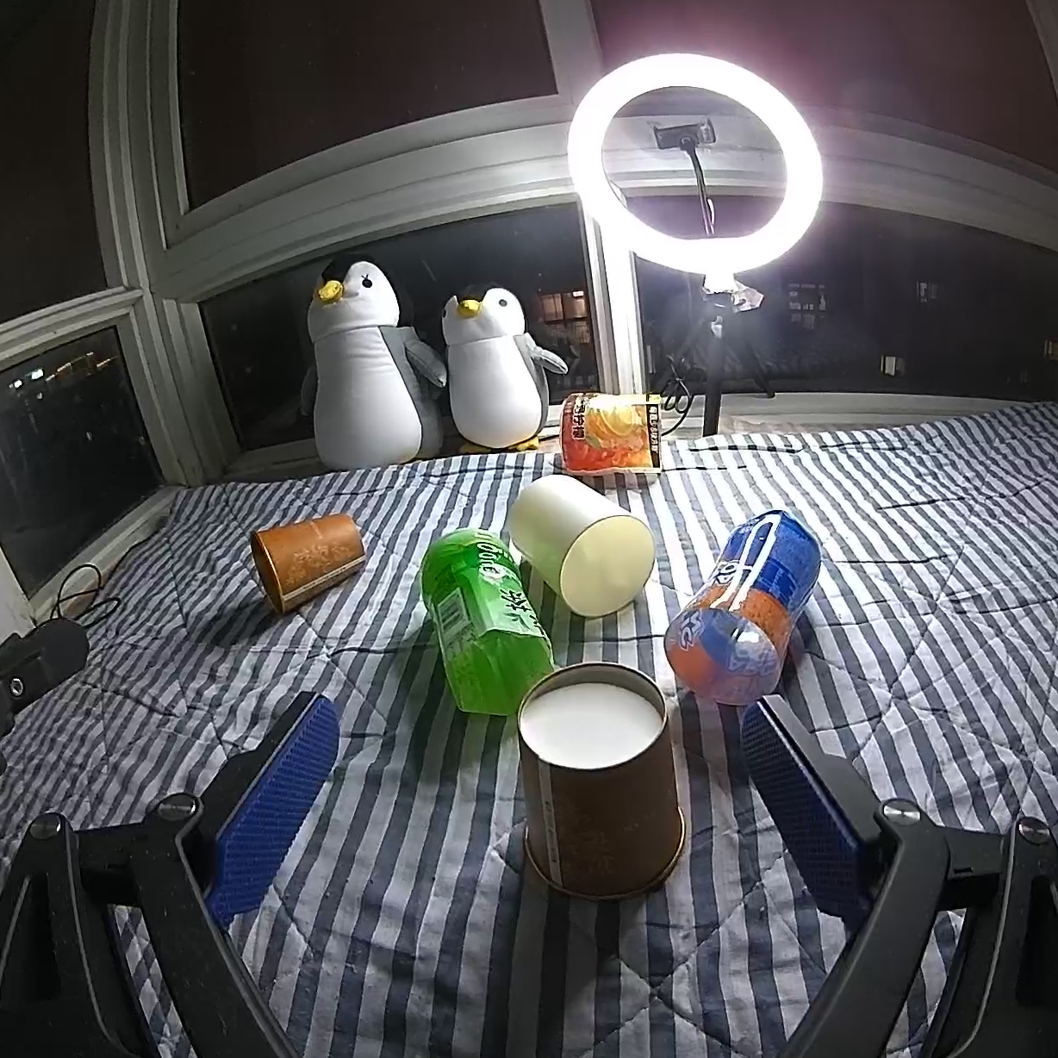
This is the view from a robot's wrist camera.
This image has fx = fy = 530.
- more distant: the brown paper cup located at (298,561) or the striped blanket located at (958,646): The brown paper cup.
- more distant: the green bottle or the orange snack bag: The orange snack bag.
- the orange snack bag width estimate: 9.6 centimetres.
